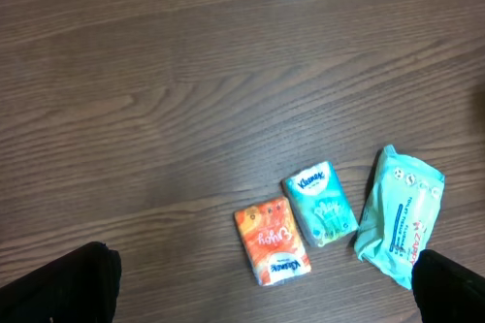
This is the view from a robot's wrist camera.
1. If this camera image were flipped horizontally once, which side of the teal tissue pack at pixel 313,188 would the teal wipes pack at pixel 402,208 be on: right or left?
left
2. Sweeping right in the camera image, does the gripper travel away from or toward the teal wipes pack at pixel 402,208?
toward
